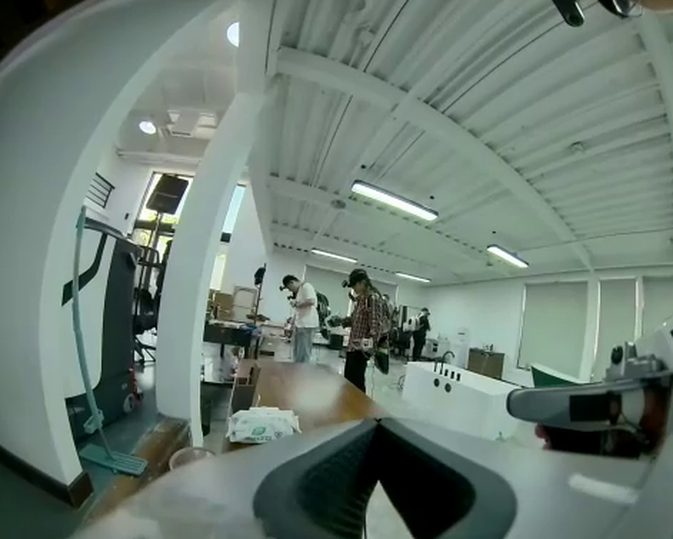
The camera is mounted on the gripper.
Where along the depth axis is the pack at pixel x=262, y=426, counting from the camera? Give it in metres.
Around 0.452 m.

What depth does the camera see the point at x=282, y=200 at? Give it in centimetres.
Somewhere near 379.6 cm.

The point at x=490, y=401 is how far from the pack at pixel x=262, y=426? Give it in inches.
About 77.1 in.

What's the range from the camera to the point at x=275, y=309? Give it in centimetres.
The depth is 556.3 cm.

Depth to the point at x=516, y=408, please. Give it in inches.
About 4.4 in.

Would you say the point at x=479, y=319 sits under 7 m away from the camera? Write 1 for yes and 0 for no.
1

